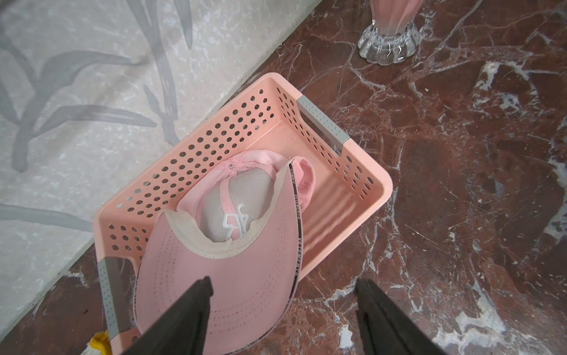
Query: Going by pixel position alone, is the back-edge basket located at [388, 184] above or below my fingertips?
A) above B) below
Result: A)
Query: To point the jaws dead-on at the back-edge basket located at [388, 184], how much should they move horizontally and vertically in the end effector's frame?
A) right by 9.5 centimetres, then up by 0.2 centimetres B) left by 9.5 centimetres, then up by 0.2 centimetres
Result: A)
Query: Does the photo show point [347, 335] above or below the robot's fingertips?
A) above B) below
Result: B)
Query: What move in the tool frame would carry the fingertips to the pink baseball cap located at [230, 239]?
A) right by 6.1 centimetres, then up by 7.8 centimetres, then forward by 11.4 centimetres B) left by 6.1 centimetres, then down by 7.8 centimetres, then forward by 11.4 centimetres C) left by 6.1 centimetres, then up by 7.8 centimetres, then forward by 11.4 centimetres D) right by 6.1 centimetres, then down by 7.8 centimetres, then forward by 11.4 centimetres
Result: B)
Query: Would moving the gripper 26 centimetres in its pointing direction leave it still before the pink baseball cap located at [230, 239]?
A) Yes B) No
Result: B)
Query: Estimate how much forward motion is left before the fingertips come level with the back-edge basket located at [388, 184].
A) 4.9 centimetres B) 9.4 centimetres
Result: B)
